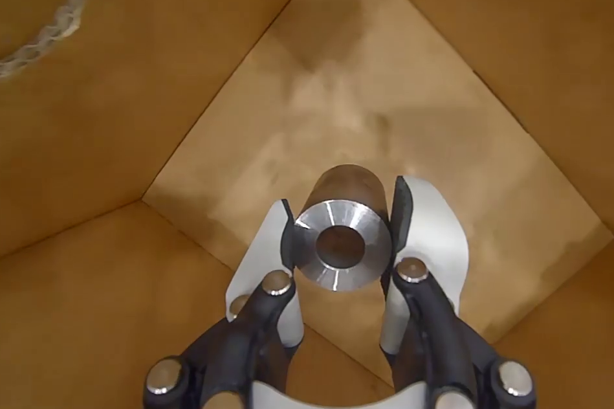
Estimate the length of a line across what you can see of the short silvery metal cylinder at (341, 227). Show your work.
Physical size ≈ 3.3 cm
Opposite edges: (295, 227), (387, 227)
Apparent size = 387 − 295 = 92 px
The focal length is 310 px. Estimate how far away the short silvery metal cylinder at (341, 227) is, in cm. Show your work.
Depth = focal length × physical size / apparent size = 310 × 3.3 / 92 = 11.1 cm
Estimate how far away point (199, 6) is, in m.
0.12
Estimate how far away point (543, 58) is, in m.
0.14
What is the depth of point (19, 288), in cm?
12.1
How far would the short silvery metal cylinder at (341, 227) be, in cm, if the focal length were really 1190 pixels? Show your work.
Depth = focal length × physical size / apparent size = 1190 × 3.3 / 92 = 42.7 cm
